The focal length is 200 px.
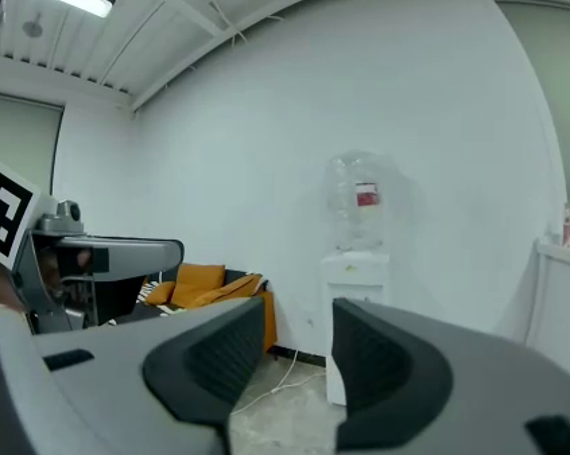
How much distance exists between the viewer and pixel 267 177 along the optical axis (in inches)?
53.50

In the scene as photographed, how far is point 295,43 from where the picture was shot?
3.834 feet

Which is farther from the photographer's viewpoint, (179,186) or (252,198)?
(179,186)

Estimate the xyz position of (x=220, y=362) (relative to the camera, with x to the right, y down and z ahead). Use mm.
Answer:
(-29, 62, 84)

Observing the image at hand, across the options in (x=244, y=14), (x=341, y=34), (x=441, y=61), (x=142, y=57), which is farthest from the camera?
(x=142, y=57)

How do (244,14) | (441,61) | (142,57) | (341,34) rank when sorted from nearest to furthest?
1. (441,61)
2. (341,34)
3. (244,14)
4. (142,57)

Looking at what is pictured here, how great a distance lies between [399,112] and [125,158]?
3.19 m

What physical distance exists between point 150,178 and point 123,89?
148.8 centimetres

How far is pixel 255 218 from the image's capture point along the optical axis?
56.31 inches

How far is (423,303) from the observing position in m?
0.94

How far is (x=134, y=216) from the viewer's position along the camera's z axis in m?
2.47

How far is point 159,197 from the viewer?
209.8 cm

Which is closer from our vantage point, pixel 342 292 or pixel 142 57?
pixel 342 292

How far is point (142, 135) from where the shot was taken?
7.853 ft

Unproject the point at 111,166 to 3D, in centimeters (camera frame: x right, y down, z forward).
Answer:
(-229.2, -73.4, 215.1)

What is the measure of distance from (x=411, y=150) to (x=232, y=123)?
1326mm

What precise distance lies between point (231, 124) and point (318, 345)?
175.8 cm

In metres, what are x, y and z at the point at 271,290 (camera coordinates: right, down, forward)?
(-0.094, 0.435, 1.404)

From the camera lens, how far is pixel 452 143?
79.8 cm

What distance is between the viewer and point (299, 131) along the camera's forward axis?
1215mm

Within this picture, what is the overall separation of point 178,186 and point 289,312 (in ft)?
5.14

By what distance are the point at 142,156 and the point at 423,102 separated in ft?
10.21

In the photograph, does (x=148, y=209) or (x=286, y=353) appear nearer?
(x=286, y=353)
